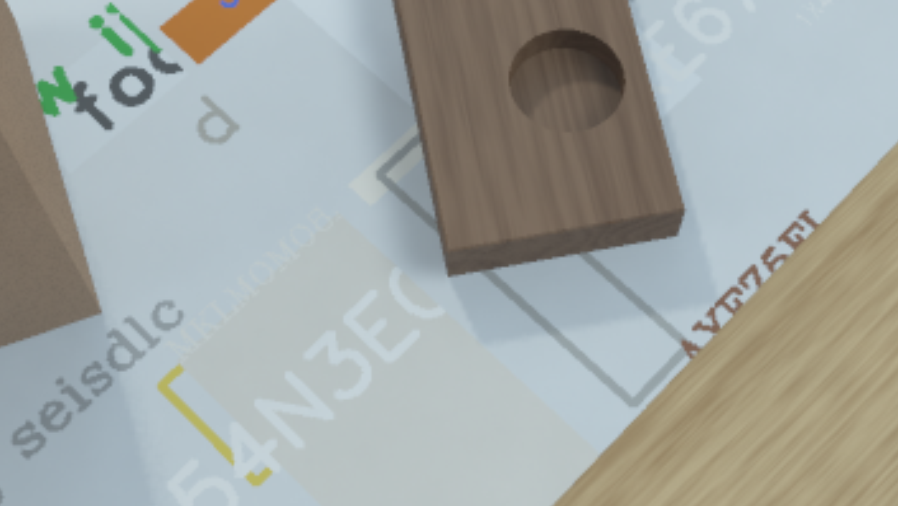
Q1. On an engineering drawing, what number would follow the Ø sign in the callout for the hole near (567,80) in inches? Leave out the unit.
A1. 1.1

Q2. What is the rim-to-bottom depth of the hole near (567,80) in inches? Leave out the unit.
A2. 0.4

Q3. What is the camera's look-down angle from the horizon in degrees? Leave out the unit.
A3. 68

